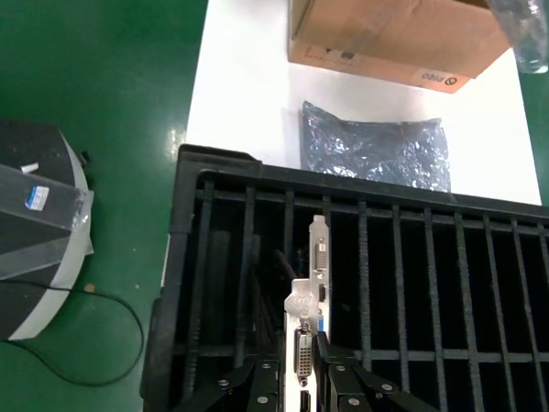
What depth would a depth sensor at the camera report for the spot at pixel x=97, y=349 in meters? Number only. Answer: 0.995
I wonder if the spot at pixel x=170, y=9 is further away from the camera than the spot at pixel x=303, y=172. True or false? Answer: True.
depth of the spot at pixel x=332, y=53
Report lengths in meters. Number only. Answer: 0.548
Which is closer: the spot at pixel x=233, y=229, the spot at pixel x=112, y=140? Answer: spot at pixel x=233, y=229
